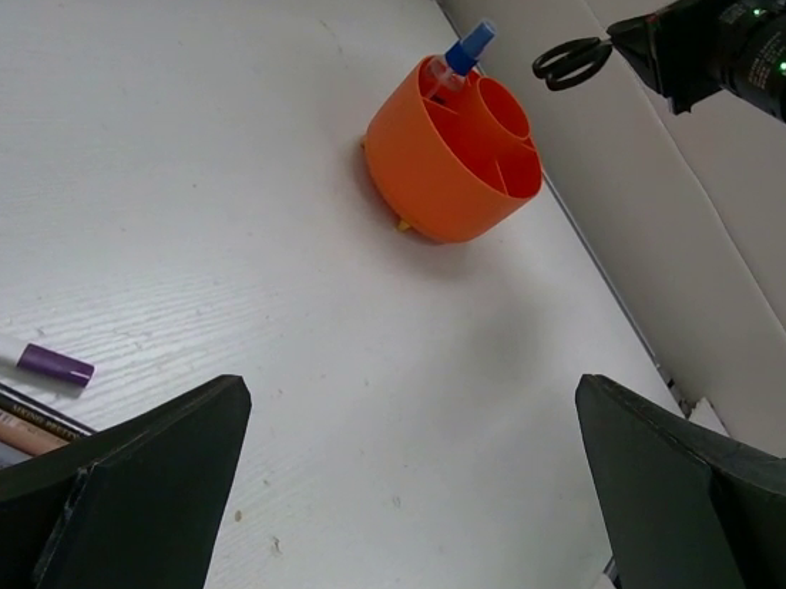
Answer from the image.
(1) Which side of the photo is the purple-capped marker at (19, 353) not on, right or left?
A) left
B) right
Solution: B
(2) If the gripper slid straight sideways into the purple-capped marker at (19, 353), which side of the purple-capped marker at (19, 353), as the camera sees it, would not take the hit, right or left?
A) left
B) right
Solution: A
